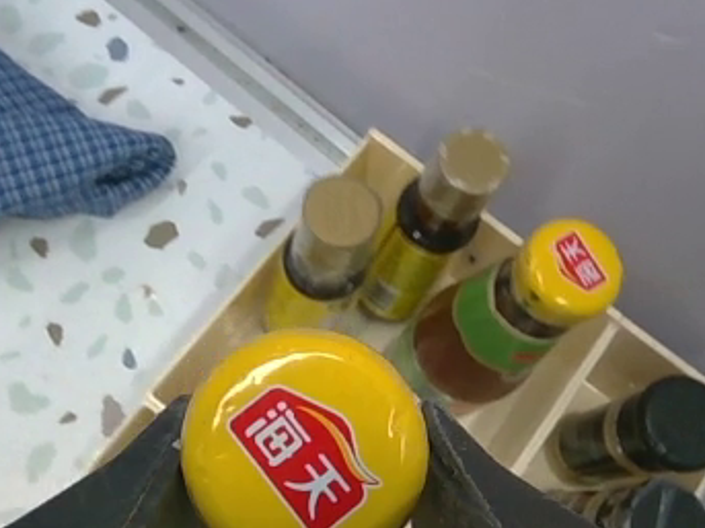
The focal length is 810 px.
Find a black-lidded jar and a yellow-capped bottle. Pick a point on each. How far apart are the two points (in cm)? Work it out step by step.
Black-lidded jar: pixel (669, 428), depth ≈ 33.2 cm
Yellow-capped bottle: pixel (305, 455), depth ≈ 11.2 cm
Difference across the image ≈ 14.8 cm
Depth difference = 33.2 - 11.2 = 22.0 cm
Total distance = sqrt(difference across the image^2 + depth difference^2) = sqrt(14.8^2 + 22.0^2) = 26.5 cm
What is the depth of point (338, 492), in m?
0.112
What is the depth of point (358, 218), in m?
0.288
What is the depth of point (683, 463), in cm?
32.9
